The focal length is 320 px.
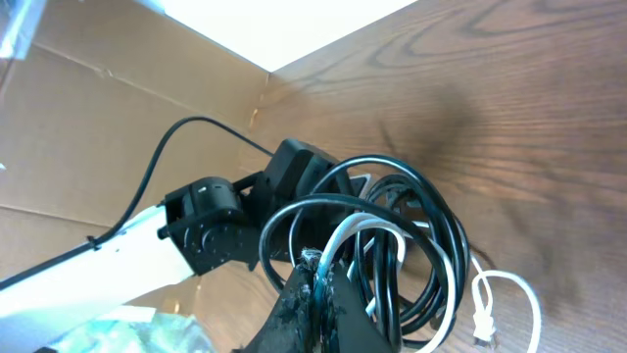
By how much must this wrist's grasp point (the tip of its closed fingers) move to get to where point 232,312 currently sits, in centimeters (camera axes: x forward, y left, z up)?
(65.7, 18.5, -29.1)

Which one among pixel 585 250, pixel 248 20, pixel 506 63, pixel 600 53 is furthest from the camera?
pixel 248 20

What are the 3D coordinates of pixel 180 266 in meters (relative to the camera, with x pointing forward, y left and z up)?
(0.260, 0.107, -0.075)

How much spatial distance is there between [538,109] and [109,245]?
1.448ft

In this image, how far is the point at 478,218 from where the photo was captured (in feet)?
1.182

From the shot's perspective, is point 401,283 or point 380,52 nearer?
point 401,283

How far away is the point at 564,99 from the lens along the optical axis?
1.073ft

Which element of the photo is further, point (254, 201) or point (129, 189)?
point (129, 189)

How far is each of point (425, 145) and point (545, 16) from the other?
0.659 ft

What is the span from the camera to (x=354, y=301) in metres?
0.069

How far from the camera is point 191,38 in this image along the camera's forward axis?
0.912m

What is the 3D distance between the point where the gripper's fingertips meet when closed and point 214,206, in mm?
188

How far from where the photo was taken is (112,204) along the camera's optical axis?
32.82 inches

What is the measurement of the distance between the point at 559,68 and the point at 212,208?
1.268 feet

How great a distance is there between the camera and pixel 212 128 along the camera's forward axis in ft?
3.148

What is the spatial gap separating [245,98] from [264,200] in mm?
774

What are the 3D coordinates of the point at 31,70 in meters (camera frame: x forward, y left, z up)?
(0.739, 0.654, 0.246)

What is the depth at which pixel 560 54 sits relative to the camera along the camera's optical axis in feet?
1.128

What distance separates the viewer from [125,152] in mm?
844

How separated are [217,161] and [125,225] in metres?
0.704

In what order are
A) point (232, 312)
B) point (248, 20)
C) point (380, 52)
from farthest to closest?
1. point (248, 20)
2. point (232, 312)
3. point (380, 52)

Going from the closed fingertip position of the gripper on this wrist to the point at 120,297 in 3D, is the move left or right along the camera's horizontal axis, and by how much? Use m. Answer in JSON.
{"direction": "left", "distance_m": 0.152}

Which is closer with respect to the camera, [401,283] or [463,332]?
[463,332]

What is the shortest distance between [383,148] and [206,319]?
685 mm

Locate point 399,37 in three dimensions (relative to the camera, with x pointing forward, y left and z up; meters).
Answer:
(0.574, -0.161, 0.249)

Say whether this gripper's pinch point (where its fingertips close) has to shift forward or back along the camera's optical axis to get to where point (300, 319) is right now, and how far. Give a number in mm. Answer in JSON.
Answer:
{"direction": "back", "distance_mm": 26}

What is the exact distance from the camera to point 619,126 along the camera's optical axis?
28.4cm
